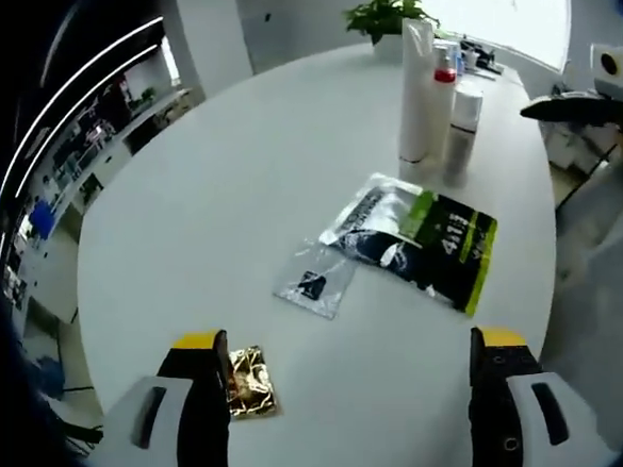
Work out how far pixel (229, 59) is from the camera's viewpoint. (in centimetres) A rough figure will do. -> 191
I need to know which of pixel (371, 318) and pixel (299, 243) is farther from the camera. -> pixel (299, 243)
Which is at a greater distance from the camera, pixel (411, 155) or pixel (345, 50)? -> pixel (345, 50)
How far apart, point to point, are pixel (371, 318) and pixel (265, 251)? (in centimetres) A rough figure will do. -> 13
For my depth test, please say which of pixel (324, 302) and pixel (265, 251) is the farther object. -> pixel (265, 251)
